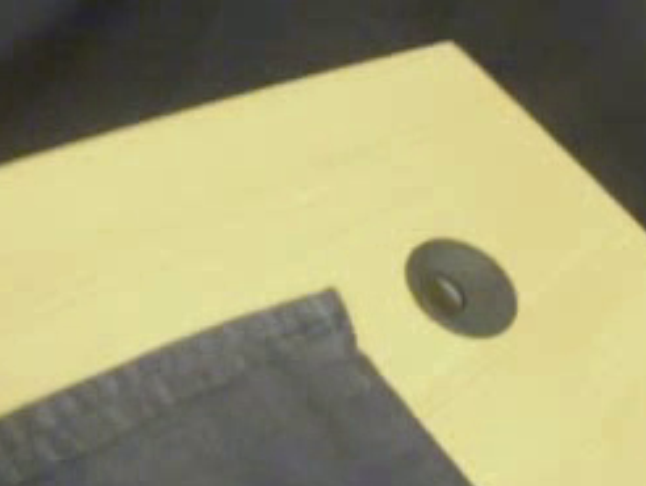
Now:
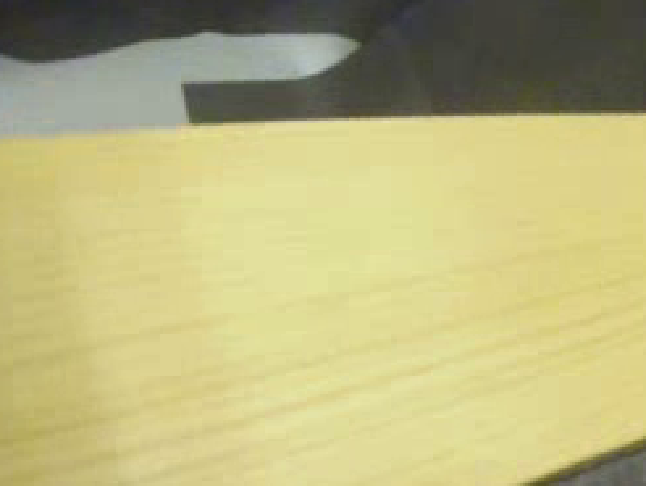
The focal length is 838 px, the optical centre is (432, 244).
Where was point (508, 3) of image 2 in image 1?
[222, 78]
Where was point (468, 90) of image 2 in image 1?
hidden
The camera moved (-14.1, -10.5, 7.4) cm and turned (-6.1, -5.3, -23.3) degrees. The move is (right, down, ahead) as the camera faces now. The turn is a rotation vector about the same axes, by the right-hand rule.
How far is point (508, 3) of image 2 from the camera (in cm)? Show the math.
Match in image 1: (222, 78)
Lens distortion: too large to triangulate
Estimated depth ≈ 106.0 cm
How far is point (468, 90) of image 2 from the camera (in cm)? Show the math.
Match in image 1: hidden, so can't triangulate
Estimated depth ≈ 112.2 cm
